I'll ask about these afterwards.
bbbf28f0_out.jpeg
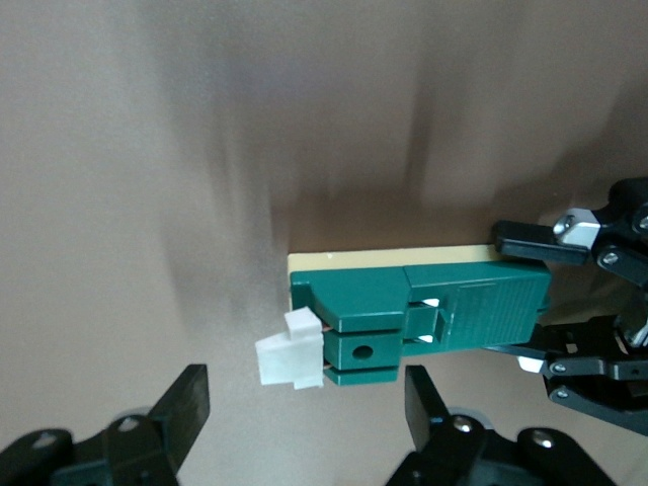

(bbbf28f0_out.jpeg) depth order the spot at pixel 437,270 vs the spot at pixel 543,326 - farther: The spot at pixel 543,326.
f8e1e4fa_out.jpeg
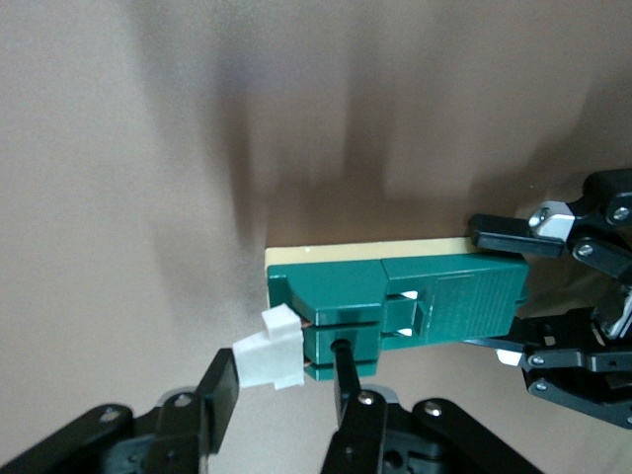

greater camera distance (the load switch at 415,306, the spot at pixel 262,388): The spot at pixel 262,388.
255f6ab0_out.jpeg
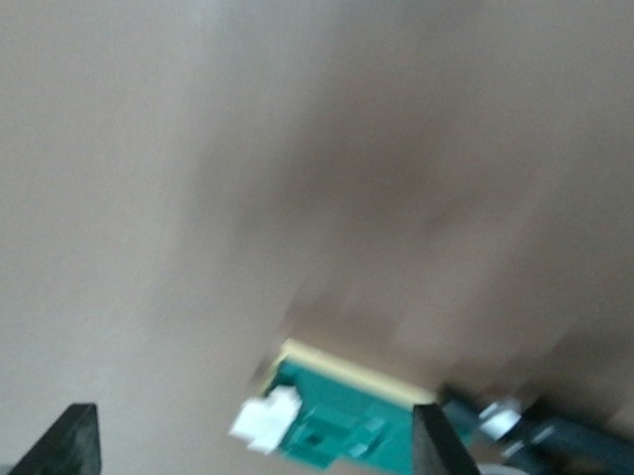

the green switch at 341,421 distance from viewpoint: 288mm.
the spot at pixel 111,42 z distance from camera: 247mm.
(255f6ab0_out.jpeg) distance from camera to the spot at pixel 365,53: 251mm.
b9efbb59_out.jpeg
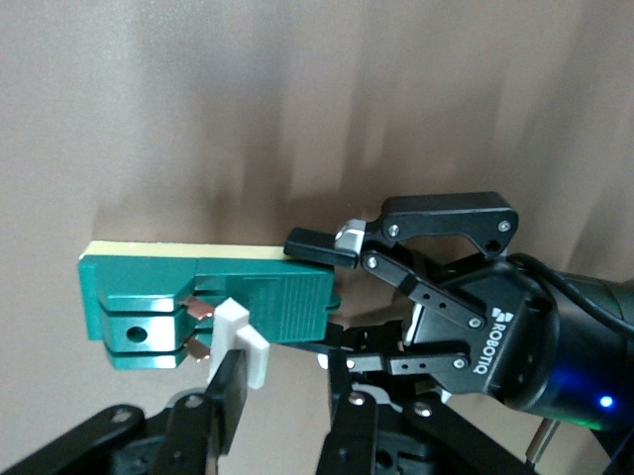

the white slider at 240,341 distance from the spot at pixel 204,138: 94mm.
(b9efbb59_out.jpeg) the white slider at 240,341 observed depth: 151mm.
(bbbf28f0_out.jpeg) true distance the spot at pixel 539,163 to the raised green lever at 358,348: 115mm.
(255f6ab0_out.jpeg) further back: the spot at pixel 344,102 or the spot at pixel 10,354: The spot at pixel 10,354.
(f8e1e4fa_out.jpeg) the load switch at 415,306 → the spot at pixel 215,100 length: 119mm.
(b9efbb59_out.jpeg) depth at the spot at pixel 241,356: 146mm.
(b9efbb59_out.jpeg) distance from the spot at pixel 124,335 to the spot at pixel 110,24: 128mm.
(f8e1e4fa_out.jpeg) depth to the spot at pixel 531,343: 190mm.
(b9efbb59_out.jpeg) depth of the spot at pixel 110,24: 153mm.
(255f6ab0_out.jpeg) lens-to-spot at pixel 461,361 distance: 324mm.
